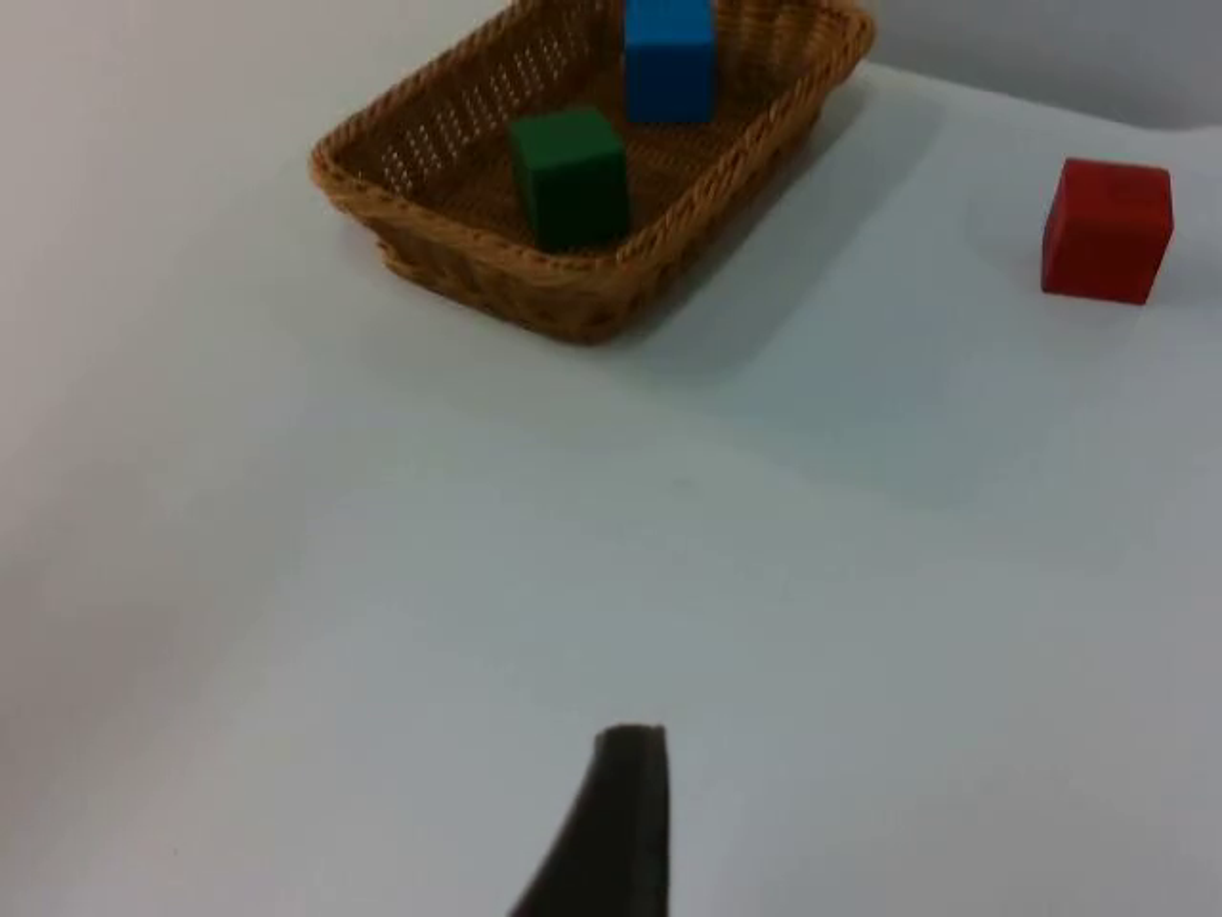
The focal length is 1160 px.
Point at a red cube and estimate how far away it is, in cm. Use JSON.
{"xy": [1106, 230], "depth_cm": 55.5}
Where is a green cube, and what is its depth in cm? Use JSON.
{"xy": [569, 176], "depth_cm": 57.8}
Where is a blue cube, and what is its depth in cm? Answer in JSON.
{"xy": [669, 54], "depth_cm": 65.1}
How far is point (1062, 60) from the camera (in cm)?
71.1
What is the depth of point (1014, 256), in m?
0.610
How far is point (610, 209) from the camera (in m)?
0.600
